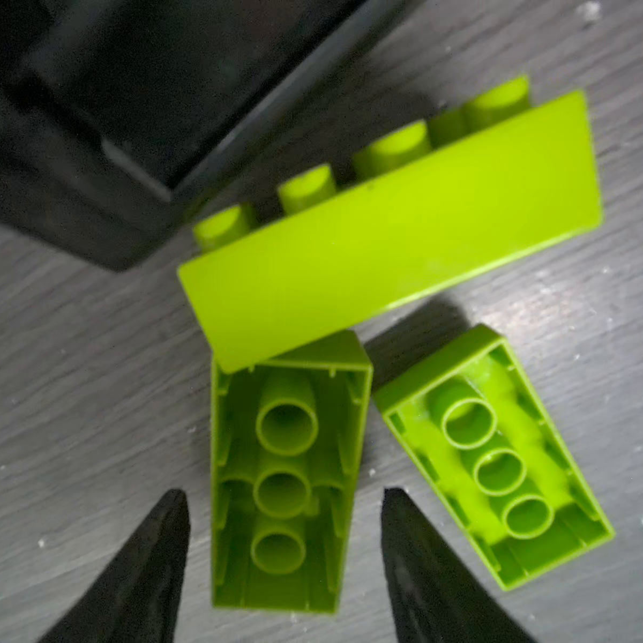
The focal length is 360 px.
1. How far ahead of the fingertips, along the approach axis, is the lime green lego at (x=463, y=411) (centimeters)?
About 0.8 cm
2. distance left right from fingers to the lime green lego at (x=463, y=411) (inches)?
Right: 1.8 in
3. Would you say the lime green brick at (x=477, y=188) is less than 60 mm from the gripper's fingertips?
No
